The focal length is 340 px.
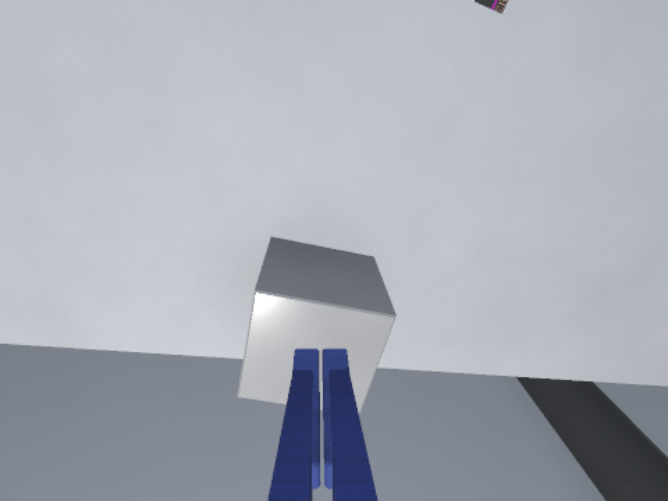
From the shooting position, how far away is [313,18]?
114 millimetres

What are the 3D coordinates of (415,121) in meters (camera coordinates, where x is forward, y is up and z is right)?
(0.129, 0.048, 0.030)

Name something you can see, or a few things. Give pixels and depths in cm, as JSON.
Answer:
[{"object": "cube", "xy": [313, 315], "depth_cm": 10.8}]

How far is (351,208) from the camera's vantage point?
0.142m

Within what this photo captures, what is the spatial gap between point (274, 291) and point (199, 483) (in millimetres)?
315

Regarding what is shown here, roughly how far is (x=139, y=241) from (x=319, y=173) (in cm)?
8.3

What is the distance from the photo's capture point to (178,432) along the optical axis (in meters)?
0.359

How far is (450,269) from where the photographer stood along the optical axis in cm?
15.6

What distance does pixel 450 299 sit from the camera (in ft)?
0.534

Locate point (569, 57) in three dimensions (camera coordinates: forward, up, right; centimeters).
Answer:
(12.4, 6.7, 8.1)

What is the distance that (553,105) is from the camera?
13.0cm

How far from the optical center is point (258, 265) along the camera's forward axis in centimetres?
15.0

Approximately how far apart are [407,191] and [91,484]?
0.384m

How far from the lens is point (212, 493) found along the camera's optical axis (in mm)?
309

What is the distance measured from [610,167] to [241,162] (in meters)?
0.144
